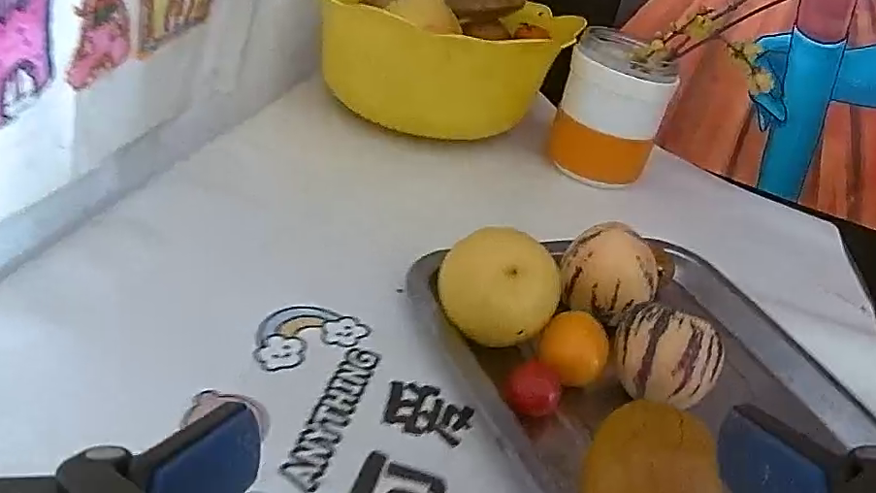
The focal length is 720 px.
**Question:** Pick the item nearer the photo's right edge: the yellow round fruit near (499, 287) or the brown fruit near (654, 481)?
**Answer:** the brown fruit

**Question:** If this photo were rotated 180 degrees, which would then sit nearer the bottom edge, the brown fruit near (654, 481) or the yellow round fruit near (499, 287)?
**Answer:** the yellow round fruit

